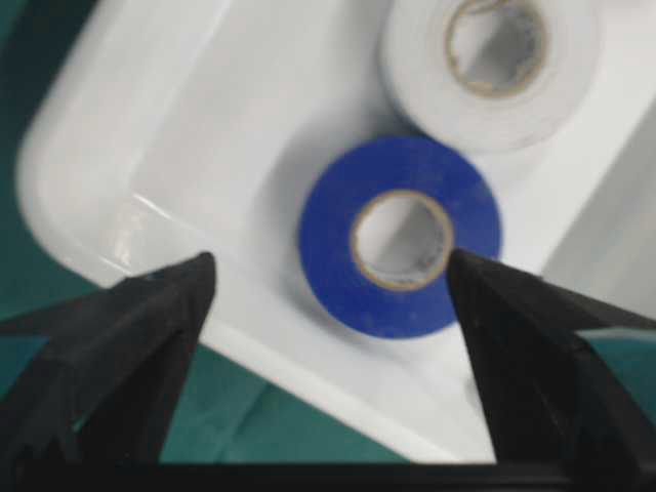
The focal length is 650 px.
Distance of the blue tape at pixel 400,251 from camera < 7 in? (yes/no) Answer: no
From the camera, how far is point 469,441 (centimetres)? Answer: ~23.9 cm
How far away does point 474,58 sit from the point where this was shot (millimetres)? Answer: ~244 mm
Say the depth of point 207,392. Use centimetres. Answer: ~26.4 cm
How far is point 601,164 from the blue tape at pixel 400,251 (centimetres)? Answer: ~8.8 cm
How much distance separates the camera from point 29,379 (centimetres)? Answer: ~9.0 cm
